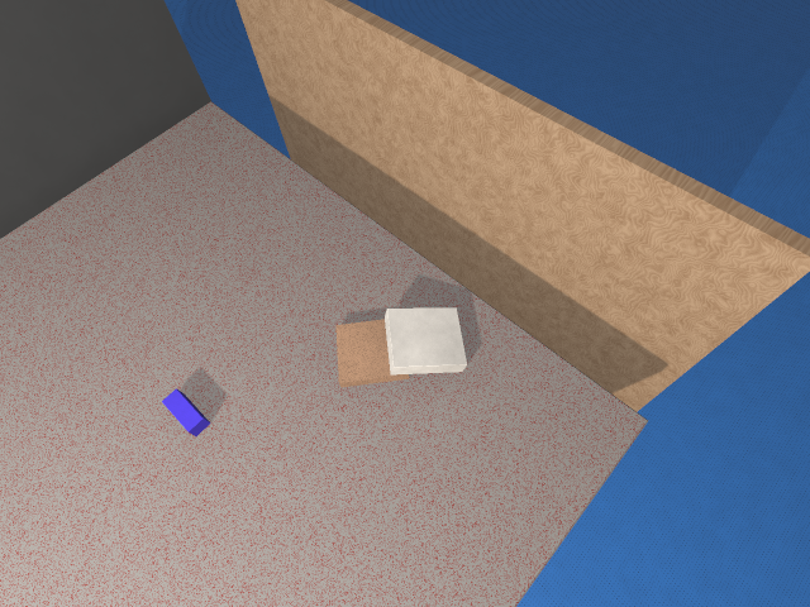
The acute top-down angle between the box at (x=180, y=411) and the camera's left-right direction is 42°.
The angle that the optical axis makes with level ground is 61°.
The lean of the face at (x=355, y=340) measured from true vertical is 90°.
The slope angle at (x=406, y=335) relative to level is 13°.
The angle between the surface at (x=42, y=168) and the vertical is 0°.
